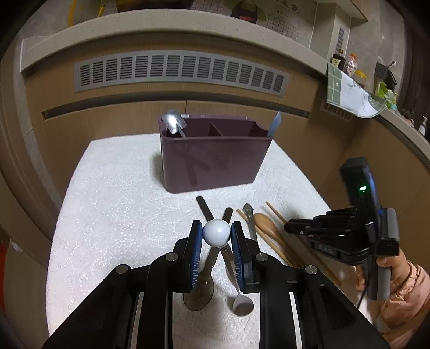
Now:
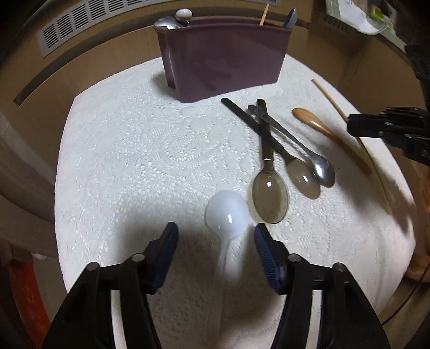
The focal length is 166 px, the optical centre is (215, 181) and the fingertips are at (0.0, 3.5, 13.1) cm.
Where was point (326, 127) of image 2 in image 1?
[279, 234]
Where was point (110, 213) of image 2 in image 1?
[96, 257]
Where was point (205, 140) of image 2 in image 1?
[173, 230]
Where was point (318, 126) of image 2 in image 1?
[271, 232]
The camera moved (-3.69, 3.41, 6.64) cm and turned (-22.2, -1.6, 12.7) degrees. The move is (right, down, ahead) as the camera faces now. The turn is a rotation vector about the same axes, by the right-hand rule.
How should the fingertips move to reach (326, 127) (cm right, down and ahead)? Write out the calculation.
Match in image 1: (279, 234)
Lens distortion: too large to triangulate
Depth by eye ~ 18.0 cm
Right of the camera ~ 15.2 cm
Down from the camera ~ -7.3 cm
From the fingertips = (right, down, depth) - fingertips = (15.2, -7.3, 18.0) - (0.0, 3.5, 13.1) = (15.2, -10.8, 4.9) cm
Between the fingers? no
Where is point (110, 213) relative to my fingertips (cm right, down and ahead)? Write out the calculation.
Match in image 1: (96, 257)
Lens distortion: too large to triangulate
Depth by eye ~ 13.2 cm
Right of the camera ~ -9.9 cm
Down from the camera ~ 3.1 cm
From the fingertips = (right, down, depth) - fingertips = (-9.9, 3.1, 13.2) - (0.0, 3.5, 13.1) = (-9.9, -0.4, 0.1) cm
Between the fingers? no
